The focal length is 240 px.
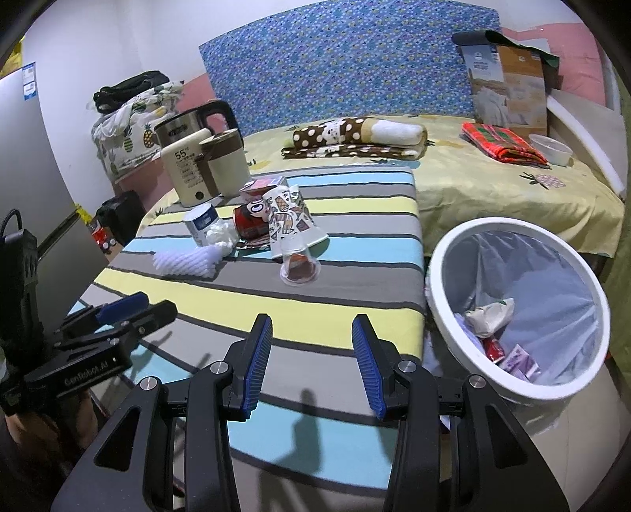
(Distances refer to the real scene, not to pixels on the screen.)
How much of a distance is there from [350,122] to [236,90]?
1.055 metres

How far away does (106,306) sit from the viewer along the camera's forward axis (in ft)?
0.537

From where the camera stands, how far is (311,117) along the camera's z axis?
51.53 inches

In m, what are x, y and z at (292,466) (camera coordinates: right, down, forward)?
(-0.011, 0.133, 0.115)

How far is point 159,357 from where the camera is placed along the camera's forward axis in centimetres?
20.2

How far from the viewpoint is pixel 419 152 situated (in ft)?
2.113

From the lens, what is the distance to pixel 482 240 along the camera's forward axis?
25.4 centimetres

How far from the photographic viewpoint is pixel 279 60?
1.085m

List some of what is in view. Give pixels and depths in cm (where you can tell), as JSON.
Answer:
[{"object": "cardboard box", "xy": [508, 86]}, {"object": "white trash bin", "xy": [516, 307]}, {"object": "clear cup", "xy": [299, 267]}, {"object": "folded spotted blanket", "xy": [355, 136], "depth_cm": 71.0}, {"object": "bed", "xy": [493, 185], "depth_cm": 45.7}]

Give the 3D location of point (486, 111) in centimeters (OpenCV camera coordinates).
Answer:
(92.4, -77.9, 82.2)

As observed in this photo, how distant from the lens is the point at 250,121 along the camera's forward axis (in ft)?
4.588

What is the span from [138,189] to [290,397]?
4.608 ft

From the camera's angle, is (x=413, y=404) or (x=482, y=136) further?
(x=482, y=136)

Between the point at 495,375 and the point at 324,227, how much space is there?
0.853ft

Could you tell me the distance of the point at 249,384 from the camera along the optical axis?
2.83 inches

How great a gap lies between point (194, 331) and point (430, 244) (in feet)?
1.846

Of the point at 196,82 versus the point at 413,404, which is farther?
the point at 196,82

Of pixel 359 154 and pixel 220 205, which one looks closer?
pixel 220 205
